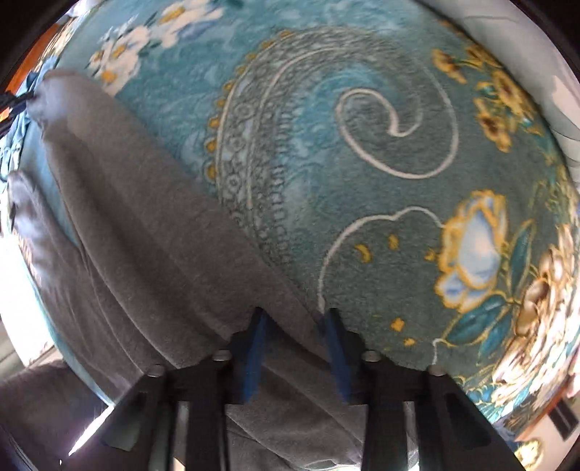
Q: Looking at this photo, what's the depth of the spot at (x=126, y=139)?
A: About 10.3cm from the camera.
Q: Estimate the camera's range to the spot at (x=328, y=124).
A: The spot at (x=328, y=124) sits about 11.0cm away.
Q: Along the viewing direction, how far away is the spot at (x=424, y=402)?
A: It's 5.3cm away.
Q: Between the spot at (x=348, y=228) and the spot at (x=424, y=402), what's the distance?
A: I'd say 9.4cm.
Q: distance from camera to the spot at (x=218, y=305)?
A: 11.5cm.
